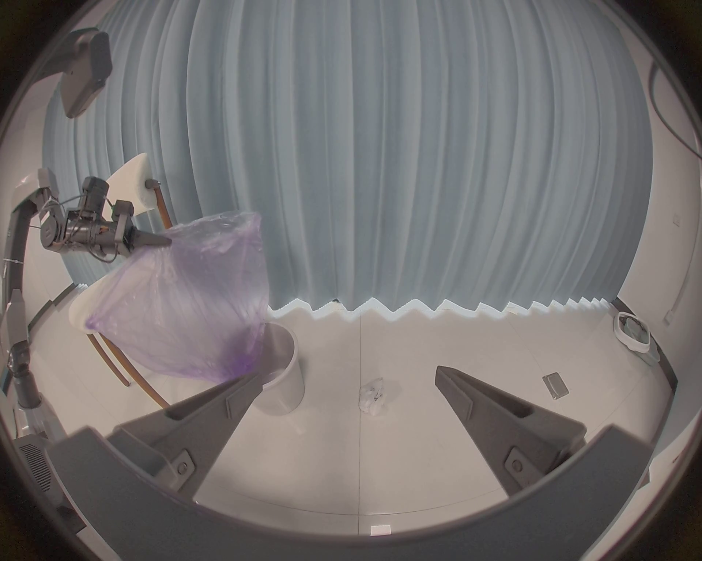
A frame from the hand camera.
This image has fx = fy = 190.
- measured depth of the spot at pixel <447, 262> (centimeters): 70.3
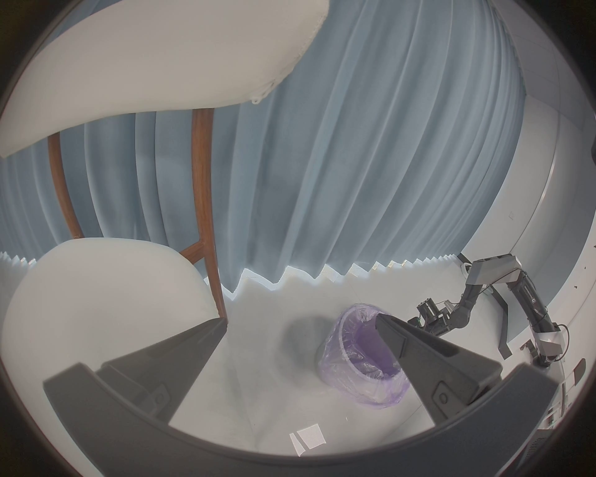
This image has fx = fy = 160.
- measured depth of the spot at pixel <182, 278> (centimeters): 17.4
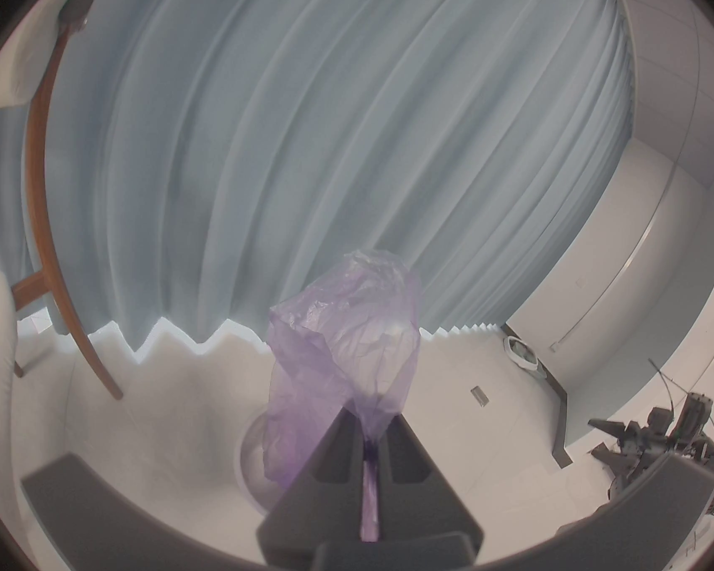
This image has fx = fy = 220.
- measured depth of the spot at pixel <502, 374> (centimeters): 128.6
